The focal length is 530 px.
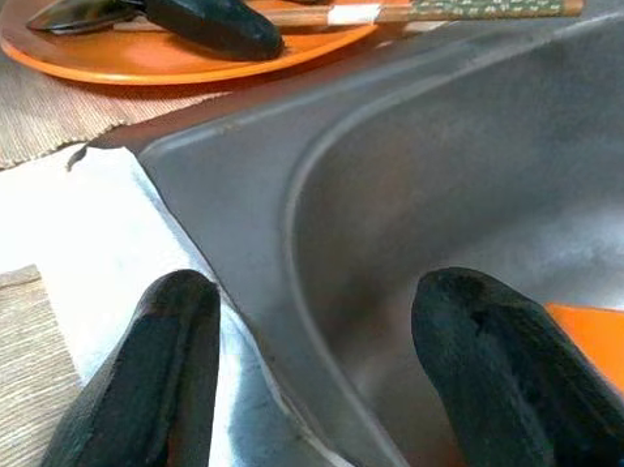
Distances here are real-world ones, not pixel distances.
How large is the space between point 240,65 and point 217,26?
2.1 cm

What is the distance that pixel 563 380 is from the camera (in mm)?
67

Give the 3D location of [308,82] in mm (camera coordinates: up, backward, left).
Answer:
(69, -244, 2)

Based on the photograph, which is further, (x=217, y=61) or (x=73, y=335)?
(x=217, y=61)

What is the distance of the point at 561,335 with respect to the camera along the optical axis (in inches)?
2.96

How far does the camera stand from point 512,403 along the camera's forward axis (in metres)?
0.070

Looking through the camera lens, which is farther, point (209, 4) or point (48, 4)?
point (48, 4)

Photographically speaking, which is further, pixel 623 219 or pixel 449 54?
pixel 623 219

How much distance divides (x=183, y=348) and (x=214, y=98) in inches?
7.10

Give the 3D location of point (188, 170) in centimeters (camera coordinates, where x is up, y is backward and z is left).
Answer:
(2.4, -19.4, 4.6)

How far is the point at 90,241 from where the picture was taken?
162mm

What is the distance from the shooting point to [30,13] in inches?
11.25

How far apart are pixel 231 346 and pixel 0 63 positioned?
22.8 centimetres

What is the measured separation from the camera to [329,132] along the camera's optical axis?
219mm

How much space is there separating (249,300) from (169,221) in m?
0.044

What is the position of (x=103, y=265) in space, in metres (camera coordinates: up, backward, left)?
(-0.010, -0.154, 0.063)

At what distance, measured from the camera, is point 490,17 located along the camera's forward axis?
250 millimetres

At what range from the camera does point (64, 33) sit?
273 mm

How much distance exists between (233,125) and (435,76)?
105mm

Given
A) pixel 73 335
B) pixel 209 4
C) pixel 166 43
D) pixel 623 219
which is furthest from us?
pixel 623 219

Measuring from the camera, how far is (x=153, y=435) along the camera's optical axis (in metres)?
0.058

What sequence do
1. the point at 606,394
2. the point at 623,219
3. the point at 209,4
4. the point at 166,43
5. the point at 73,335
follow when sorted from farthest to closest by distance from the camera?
the point at 623,219, the point at 166,43, the point at 209,4, the point at 73,335, the point at 606,394
